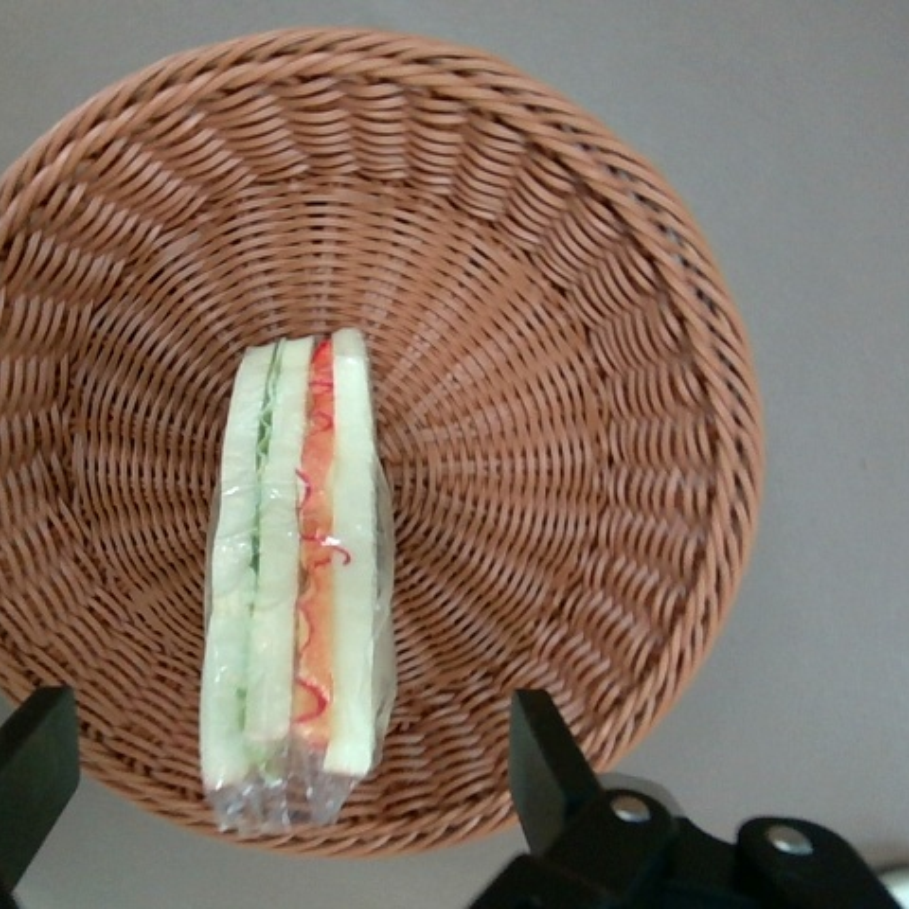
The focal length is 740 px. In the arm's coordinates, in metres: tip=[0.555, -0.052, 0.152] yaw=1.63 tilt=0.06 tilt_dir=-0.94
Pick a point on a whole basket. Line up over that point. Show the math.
Whole basket: pixel (275, 184)
Where the gripper would land: (318, 614)
Gap right in the picture ≈ -0.022 m
Gap up in the picture ≈ 0.133 m
Picture right, in the arm's axes = (cos(yaw), sin(yaw)) = (cos(1.63), sin(1.63)) = (-0.059, 0.998)
Picture up, in the arm's axes = (-sin(yaw), cos(yaw)) = (-0.998, -0.059)
Move = gap right × picture right + gap up × picture up = -0.022 × (-0.059, 0.998) + 0.133 × (-0.998, -0.059) = (-0.131, -0.030) m
Goal = tip + move = (0.555, -0.052) + (-0.131, -0.030) = (0.424, -0.082) m
Distance to move = √((-0.131)² + (-0.030)²) = 0.134 m
Already lined up (within 0.02 m)? 0.134 ≥ 0.02, so no
